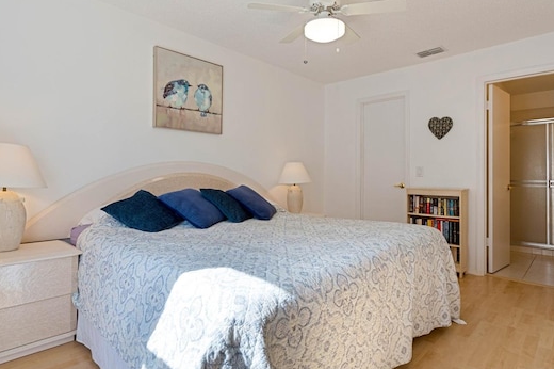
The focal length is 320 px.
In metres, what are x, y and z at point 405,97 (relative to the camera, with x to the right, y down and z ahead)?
(1.63, -1.10, 4.03)

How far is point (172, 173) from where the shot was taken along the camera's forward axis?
2964 mm

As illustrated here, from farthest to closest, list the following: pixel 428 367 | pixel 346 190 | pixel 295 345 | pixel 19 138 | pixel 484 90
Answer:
pixel 346 190 > pixel 484 90 > pixel 19 138 > pixel 428 367 > pixel 295 345

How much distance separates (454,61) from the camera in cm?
359

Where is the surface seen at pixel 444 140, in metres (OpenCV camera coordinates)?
(1.97, -0.52, 3.71)

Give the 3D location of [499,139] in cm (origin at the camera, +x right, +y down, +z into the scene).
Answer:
(255, -52, 361)

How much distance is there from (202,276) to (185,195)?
1.52 meters

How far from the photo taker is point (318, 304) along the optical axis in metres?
1.17

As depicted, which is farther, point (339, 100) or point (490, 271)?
point (339, 100)

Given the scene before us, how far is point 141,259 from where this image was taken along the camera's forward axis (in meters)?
1.51

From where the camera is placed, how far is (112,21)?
2.62m

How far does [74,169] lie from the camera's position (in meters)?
2.44

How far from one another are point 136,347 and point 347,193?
368 cm

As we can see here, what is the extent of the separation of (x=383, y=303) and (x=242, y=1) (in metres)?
2.33

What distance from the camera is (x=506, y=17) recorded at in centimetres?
266

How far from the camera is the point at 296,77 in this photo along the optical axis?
4.31 meters

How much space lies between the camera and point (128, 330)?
142 cm

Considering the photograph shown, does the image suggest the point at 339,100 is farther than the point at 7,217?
Yes

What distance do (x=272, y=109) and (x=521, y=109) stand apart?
12.3ft

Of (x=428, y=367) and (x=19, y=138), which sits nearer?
(x=428, y=367)

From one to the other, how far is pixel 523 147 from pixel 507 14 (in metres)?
2.78

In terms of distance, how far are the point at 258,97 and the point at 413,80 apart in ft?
6.32

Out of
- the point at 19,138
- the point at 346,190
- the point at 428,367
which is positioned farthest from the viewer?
the point at 346,190
